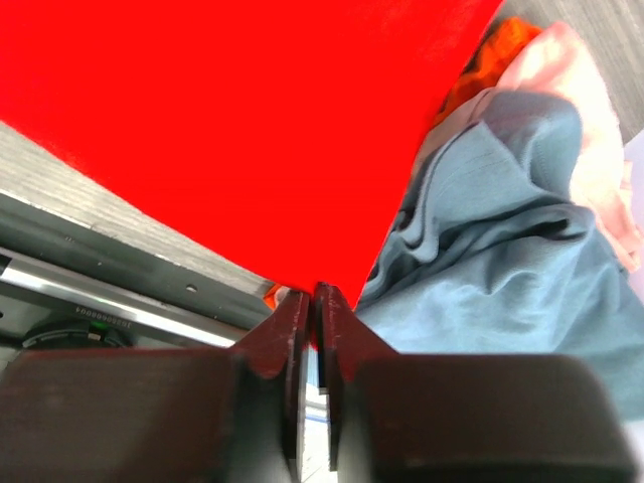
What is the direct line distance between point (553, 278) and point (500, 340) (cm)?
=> 6.1
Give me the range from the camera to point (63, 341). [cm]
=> 22.3
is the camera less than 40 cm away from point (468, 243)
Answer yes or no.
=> yes
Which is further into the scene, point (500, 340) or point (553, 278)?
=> point (500, 340)
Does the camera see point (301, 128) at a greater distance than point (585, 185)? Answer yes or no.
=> no
